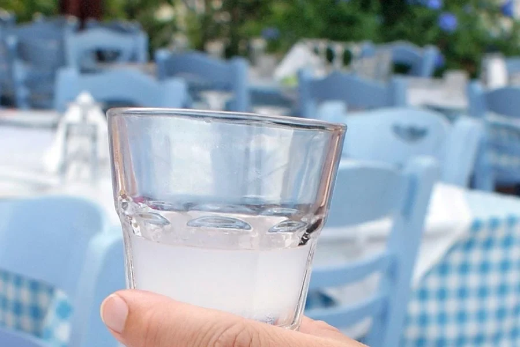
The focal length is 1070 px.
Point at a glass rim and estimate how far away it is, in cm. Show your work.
Pixel: (227, 117)
Edge pixels: (108, 110), (345, 126)
Size in pixels = √((345 − 108)² + (126 − 110)²) = 238 px
True size ≈ 7.9 cm
Depth = focal length × true size ÷ size in pixels = 1070 × 7.9 ÷ 238 = 35.5 cm
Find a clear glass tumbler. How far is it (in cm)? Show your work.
Pixel: (223, 205)
Edge pixels: (111, 148), (312, 250)
Size in pixels = √((312 − 111)² + (250 − 148)²) = 225 px
True size ≈ 7.7 cm
Depth = focal length × true size ÷ size in pixels = 1070 × 7.7 ÷ 225 = 36.6 cm
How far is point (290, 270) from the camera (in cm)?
37.8
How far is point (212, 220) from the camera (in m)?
0.366
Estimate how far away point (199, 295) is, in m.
0.360
